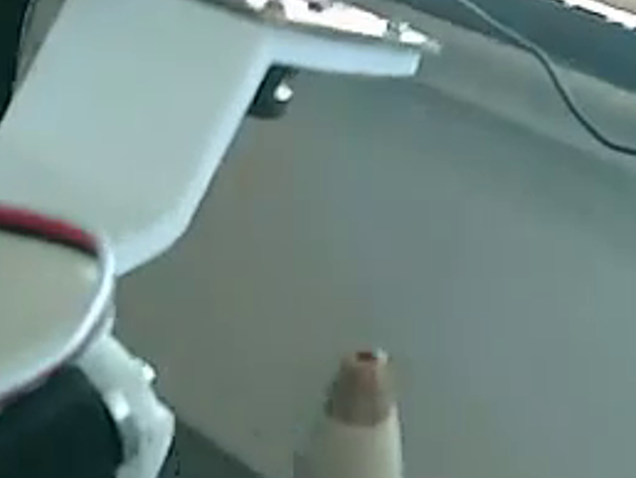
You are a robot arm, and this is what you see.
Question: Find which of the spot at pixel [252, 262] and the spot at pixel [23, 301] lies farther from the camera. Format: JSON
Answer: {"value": "spot at pixel [252, 262]"}

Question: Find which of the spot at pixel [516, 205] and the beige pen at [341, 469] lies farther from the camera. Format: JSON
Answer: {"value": "spot at pixel [516, 205]"}

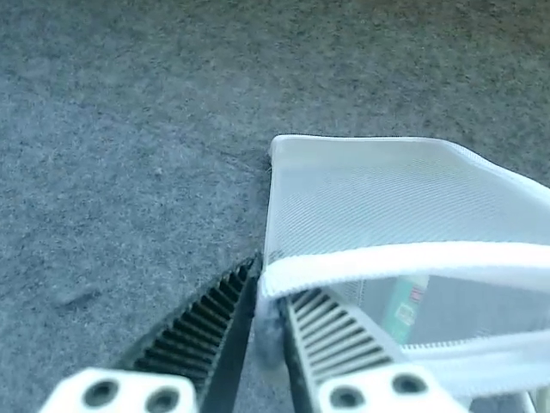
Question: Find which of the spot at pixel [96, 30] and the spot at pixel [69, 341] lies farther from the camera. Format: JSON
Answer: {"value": "spot at pixel [96, 30]"}

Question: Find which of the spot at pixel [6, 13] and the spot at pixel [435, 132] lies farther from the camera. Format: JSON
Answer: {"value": "spot at pixel [6, 13]"}

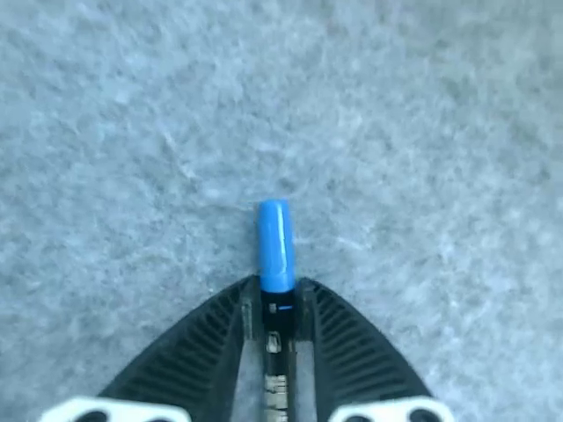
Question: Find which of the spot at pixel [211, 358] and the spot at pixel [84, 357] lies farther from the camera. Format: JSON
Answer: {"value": "spot at pixel [84, 357]"}

